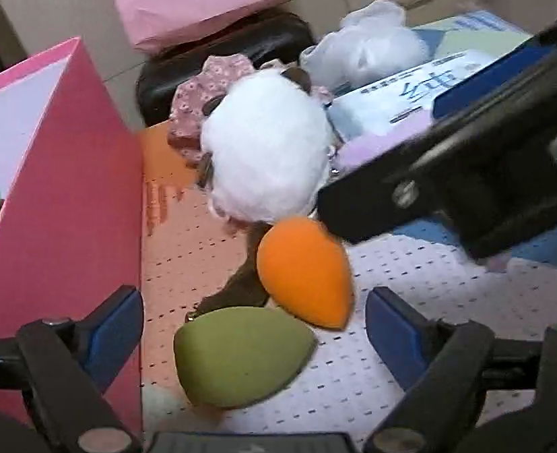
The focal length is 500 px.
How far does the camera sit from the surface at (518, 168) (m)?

0.080 m.

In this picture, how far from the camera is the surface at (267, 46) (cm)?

86.4 cm.

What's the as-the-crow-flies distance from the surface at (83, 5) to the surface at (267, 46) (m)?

0.410 m.

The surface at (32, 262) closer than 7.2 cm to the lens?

No.

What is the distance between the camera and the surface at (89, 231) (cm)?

23.5 cm.

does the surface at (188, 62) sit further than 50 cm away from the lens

Yes.

